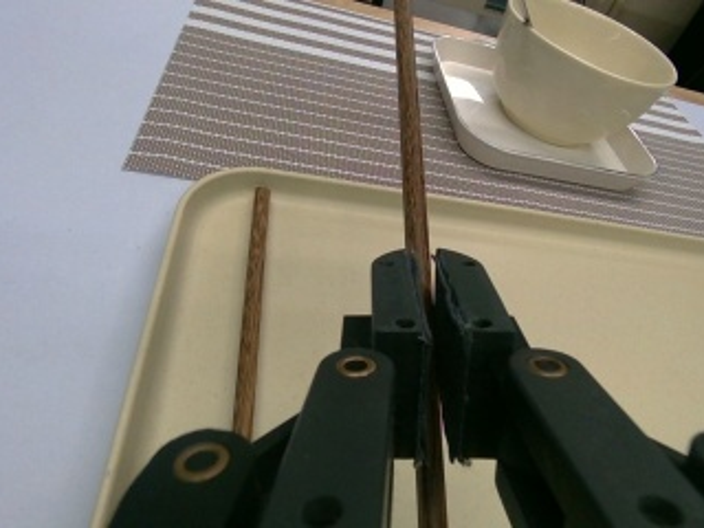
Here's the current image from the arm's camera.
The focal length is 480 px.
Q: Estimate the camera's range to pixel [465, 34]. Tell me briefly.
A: About 491 millimetres from the camera.
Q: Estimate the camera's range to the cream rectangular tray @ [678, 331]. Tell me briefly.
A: About 234 millimetres from the camera.
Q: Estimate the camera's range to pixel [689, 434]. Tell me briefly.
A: About 193 millimetres from the camera.
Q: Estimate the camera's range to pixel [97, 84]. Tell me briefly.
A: About 255 millimetres from the camera.
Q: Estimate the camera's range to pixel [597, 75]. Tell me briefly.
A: About 266 millimetres from the camera.
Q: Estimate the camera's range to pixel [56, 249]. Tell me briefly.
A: About 184 millimetres from the camera.
